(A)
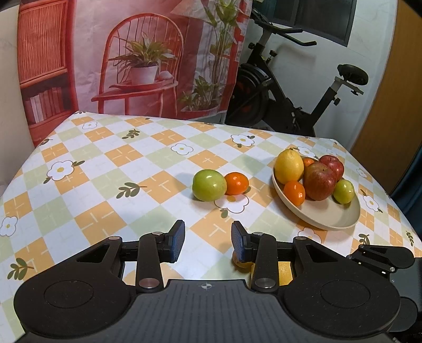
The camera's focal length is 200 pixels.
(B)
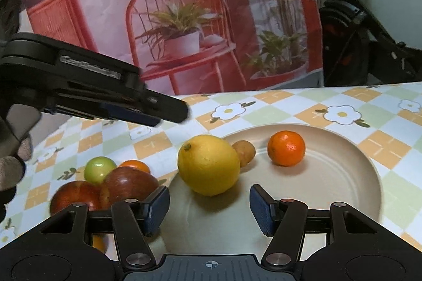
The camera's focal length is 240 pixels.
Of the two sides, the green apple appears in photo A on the right.
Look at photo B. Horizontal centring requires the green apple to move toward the right.
